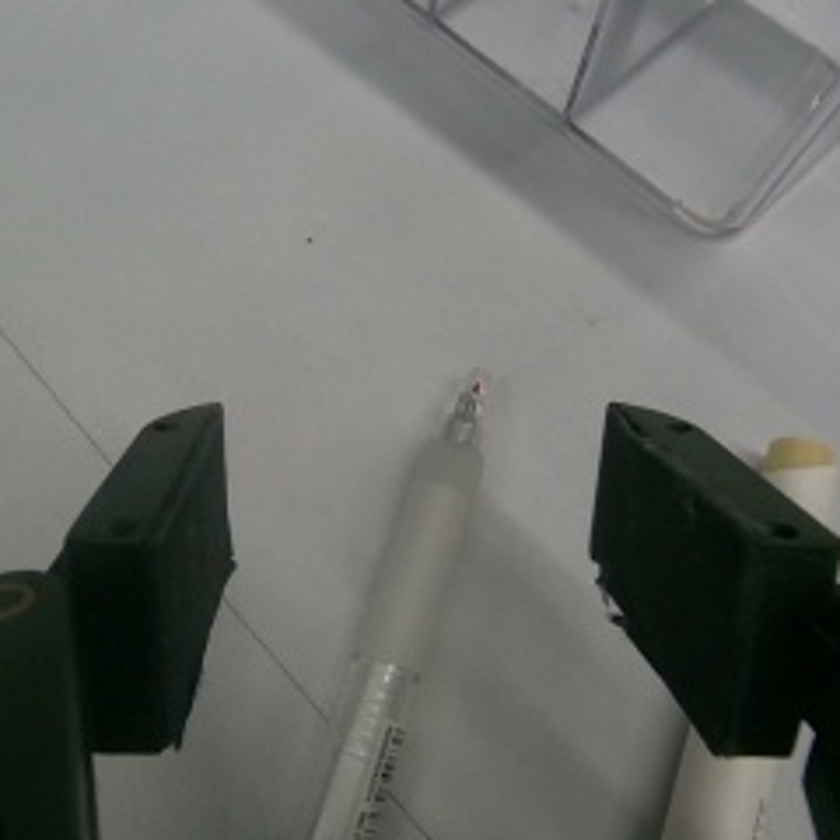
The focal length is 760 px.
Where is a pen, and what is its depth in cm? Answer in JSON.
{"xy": [411, 579], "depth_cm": 12.7}
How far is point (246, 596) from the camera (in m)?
0.133
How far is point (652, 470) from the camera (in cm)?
8.4
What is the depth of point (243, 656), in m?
0.130
